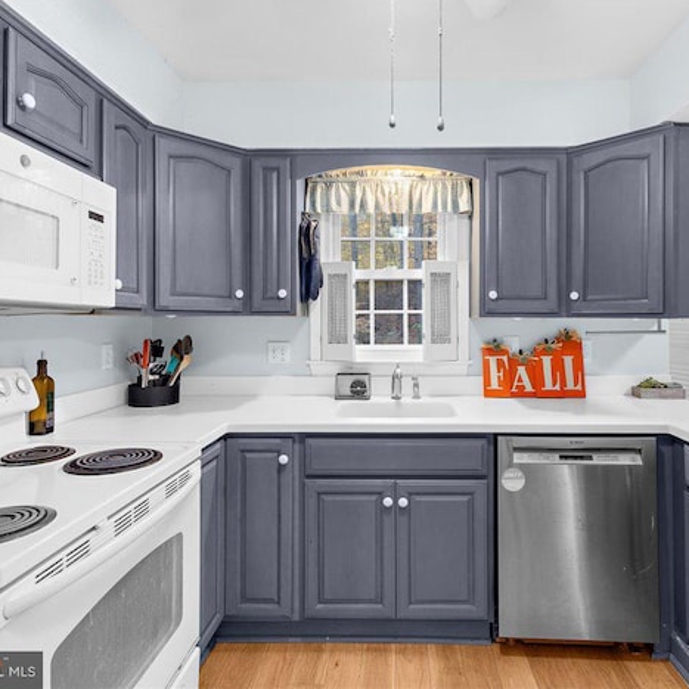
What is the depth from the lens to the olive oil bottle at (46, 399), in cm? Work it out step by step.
Edge pixels: (41, 356), (41, 435)
Physical size across the line of sight ≈ 27.3 cm
Size in the image = 435 - 356 = 79 px
Focal length ≈ 500 px
Distance from the camera = focal length × physical size / size in the image = 500 × 27.3 / 79 = 172.8 cm
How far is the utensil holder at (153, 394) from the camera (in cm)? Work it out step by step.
Edge pixels: (127, 397), (179, 390)
Physical size across the line of sight ≈ 24.1 cm
Size in the image = √((179 - 127)² + (397 - 390)²) = 52 px
Distance from the camera = focal length × physical size / size in the image = 500 × 24.1 / 52 = 231.7 cm
